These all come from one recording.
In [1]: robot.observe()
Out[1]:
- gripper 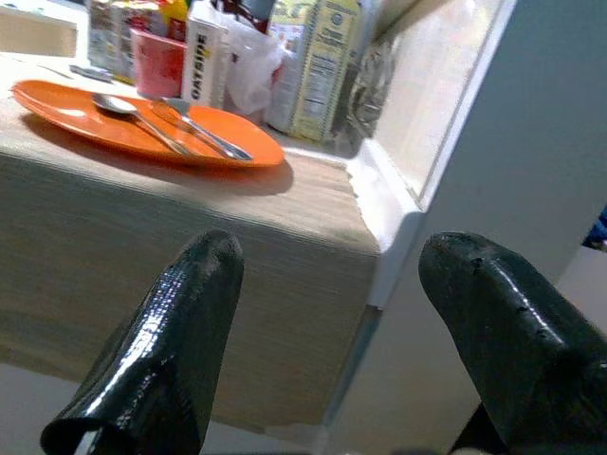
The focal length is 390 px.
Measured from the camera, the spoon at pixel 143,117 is 38.7 cm away.
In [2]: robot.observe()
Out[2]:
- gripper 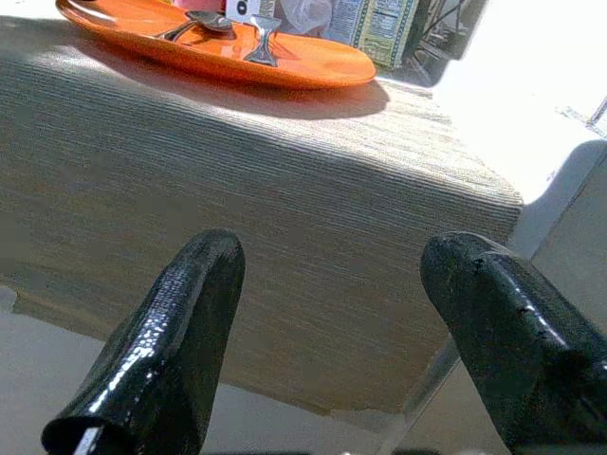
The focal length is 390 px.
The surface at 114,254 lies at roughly 21.7 cm from the camera.
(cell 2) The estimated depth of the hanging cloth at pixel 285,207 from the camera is 17.6 cm.
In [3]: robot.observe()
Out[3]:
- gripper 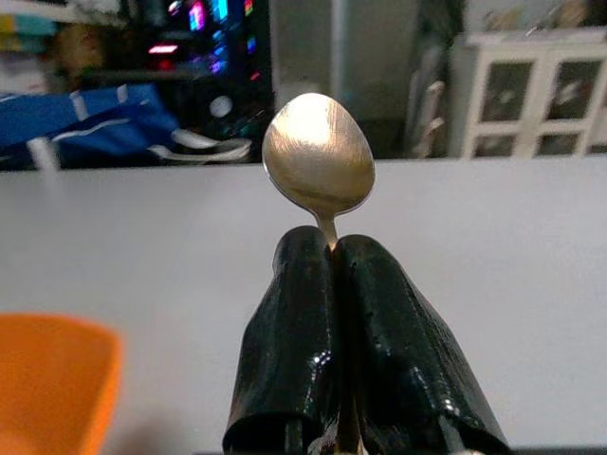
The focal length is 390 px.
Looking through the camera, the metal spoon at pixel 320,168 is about 12.5 cm away.
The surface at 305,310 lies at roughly 6.4 cm from the camera.
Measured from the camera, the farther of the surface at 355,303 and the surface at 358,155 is the surface at 358,155.
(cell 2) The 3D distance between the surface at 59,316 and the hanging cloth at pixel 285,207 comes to 20.5 cm.
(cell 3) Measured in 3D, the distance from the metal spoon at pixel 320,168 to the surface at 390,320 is 7.1 cm.
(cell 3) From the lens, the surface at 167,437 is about 21.4 cm away.
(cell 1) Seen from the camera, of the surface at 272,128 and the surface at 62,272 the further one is the surface at 272,128.
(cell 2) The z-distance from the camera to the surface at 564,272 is 17.0 cm.
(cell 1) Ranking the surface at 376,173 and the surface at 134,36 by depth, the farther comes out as the surface at 134,36.
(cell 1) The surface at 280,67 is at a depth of 53.4 cm.
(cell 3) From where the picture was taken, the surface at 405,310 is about 6.4 cm away.
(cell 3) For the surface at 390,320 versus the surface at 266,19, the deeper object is the surface at 266,19.
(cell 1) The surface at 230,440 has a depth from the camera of 32.9 cm.
